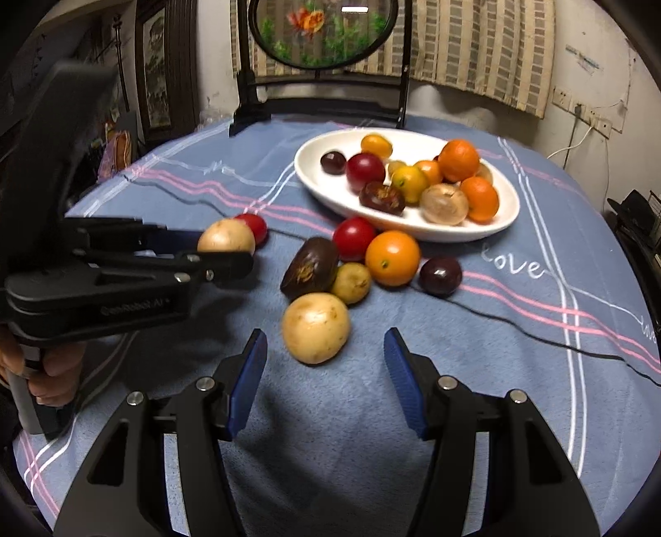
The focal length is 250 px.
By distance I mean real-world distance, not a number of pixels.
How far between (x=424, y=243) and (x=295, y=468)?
185 millimetres

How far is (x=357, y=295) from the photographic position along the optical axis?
0.500ft

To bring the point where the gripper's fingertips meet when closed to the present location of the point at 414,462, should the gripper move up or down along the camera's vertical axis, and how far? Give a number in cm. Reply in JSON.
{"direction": "down", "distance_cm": 5.7}

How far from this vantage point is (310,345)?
4.72 inches

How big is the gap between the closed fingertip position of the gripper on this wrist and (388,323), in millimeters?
43

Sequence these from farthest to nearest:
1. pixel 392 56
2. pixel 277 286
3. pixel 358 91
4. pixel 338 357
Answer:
pixel 358 91
pixel 392 56
pixel 277 286
pixel 338 357

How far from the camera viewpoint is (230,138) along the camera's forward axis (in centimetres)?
42.3

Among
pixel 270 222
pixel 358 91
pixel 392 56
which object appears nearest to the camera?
pixel 270 222

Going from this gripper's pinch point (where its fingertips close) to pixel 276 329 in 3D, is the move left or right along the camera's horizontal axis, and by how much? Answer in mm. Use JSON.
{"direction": "left", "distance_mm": 32}

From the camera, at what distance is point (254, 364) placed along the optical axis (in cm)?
9.7

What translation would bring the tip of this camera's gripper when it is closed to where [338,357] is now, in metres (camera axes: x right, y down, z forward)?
(0.006, 0.013, 0.009)

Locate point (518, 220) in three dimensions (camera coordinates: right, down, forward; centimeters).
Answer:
(21.6, -5.5, 22.2)

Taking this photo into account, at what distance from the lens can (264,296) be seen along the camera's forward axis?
0.169 m

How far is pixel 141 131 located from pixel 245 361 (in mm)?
2120

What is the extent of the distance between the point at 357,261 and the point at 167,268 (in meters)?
0.126

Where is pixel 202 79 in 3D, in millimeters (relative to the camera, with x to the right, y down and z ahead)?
(-779, -1193, 1106)

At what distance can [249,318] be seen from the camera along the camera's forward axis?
0.512ft

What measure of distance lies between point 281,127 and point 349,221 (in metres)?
0.367

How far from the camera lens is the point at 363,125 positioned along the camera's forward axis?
1.500 feet

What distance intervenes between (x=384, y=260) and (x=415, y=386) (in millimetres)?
90

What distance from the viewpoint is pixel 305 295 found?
0.136 metres

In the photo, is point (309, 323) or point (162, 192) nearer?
point (309, 323)

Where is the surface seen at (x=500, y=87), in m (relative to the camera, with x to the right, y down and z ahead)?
(0.579, -0.610, 0.531)

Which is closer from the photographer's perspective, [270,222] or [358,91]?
[270,222]

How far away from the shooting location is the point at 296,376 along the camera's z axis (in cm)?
13.0

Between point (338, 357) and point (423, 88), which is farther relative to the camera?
point (423, 88)

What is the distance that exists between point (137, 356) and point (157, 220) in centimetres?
17.0
